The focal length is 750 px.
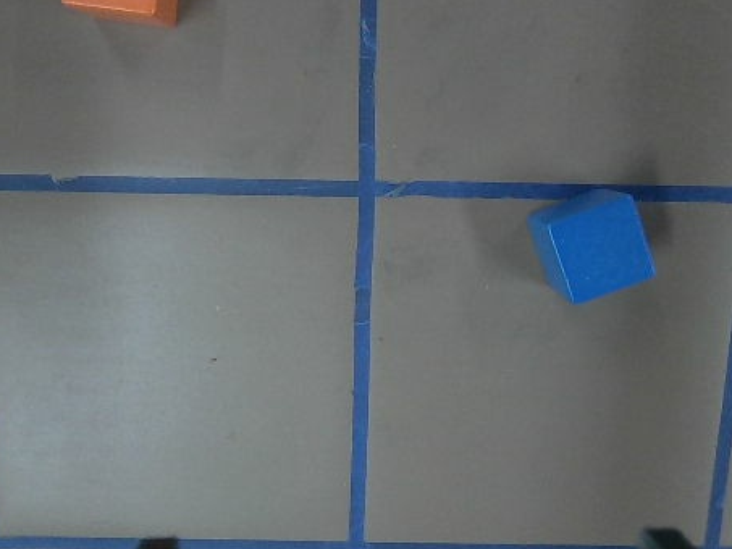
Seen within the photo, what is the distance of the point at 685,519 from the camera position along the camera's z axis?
19.83 inches

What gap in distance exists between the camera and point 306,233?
462 mm

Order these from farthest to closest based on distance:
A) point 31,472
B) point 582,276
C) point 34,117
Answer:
point 31,472, point 34,117, point 582,276

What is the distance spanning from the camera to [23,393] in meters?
0.48

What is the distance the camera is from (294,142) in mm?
452

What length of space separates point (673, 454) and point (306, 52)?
347 millimetres

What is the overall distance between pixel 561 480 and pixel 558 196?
0.19 meters

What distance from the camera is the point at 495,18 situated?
442 millimetres

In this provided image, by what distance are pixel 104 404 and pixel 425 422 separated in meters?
0.21

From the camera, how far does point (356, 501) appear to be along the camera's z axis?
496 millimetres

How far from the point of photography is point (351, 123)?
45.1 cm

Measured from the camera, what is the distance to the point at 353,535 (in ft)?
1.64

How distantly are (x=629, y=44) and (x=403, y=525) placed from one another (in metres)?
0.33

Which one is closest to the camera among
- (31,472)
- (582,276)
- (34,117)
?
(582,276)

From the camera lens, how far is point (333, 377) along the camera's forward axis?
48.0 cm

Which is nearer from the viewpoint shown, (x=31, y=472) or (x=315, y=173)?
(x=315, y=173)

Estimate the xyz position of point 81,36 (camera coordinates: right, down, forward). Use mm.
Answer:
(-167, -140, 438)

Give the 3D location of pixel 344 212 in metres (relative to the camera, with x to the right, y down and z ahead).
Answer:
(-0.013, -0.038, 0.461)

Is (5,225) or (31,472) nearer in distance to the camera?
(5,225)

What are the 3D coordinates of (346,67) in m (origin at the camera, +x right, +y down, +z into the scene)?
(-0.011, -0.123, 0.445)

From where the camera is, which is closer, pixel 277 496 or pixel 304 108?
pixel 304 108

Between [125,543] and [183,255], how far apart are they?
20.0cm

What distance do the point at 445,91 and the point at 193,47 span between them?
0.15m
